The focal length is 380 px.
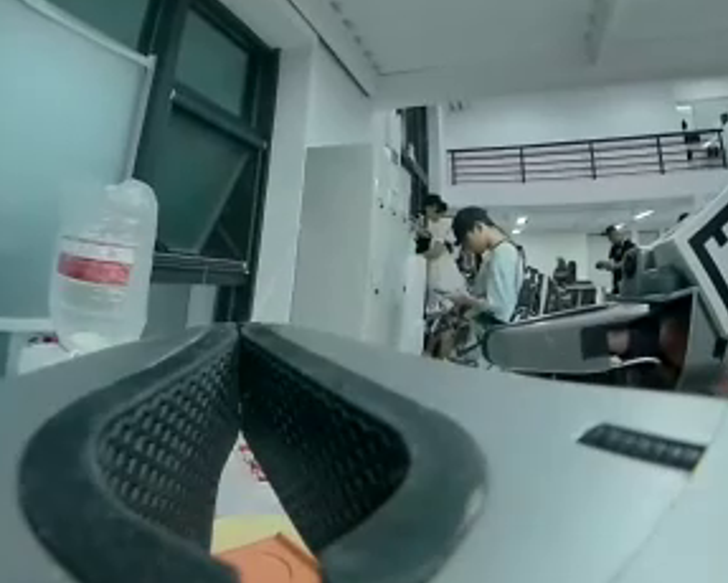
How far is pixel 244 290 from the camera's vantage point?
7.327ft

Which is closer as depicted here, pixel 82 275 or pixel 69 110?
pixel 82 275

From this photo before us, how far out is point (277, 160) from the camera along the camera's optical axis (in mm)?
2186

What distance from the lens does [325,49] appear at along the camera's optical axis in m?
2.31

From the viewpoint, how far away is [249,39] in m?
1.97

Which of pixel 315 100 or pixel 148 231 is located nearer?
pixel 148 231

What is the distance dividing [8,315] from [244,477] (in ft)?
3.20

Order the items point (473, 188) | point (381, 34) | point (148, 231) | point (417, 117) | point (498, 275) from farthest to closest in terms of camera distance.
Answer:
1. point (473, 188)
2. point (417, 117)
3. point (381, 34)
4. point (498, 275)
5. point (148, 231)

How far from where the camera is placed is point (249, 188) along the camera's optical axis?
85.63 inches

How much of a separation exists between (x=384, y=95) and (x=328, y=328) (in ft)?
7.36

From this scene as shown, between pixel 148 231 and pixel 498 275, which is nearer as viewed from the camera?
pixel 148 231

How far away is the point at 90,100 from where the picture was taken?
1.09 meters

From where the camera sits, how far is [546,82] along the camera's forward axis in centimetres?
286.6

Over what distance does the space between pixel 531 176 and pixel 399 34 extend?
6655 millimetres

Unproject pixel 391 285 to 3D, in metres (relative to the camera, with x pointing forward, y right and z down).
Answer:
(2.445, 0.166, -0.036)

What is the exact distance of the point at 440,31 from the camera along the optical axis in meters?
2.46

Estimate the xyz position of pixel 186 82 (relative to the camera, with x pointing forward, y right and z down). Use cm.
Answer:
(167.0, -90.6, -108.5)

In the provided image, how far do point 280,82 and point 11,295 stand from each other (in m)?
1.98

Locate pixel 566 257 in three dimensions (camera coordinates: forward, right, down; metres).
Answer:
(9.566, 4.858, -0.564)

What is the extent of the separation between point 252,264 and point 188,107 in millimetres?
1000

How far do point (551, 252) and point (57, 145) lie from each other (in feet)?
33.93

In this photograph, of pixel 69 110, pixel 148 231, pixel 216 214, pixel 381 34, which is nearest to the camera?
pixel 148 231

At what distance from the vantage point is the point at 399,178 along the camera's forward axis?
2.52 meters
